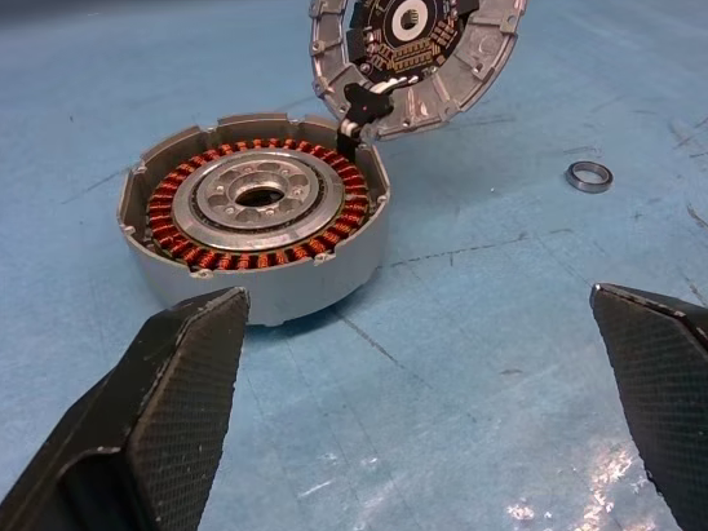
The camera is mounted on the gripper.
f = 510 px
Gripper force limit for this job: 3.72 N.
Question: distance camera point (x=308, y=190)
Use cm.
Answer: approximately 18.7 centimeters

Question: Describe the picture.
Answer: Between two dark gripper fingers, an opened motor with copper windings sits on a scuffed blue surface, with its circuit-board cover tilted up behind it and a small metal ring to the right.

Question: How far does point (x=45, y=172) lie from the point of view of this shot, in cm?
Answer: approximately 24.8 centimeters

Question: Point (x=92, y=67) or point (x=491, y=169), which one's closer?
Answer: point (x=491, y=169)

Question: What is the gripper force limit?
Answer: 3.72 N

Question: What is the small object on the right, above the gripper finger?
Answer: It is a small metal ring that looks like a bearing.

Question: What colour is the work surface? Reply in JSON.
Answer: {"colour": "blue"}

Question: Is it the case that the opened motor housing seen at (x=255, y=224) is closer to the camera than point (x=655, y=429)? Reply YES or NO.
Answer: NO

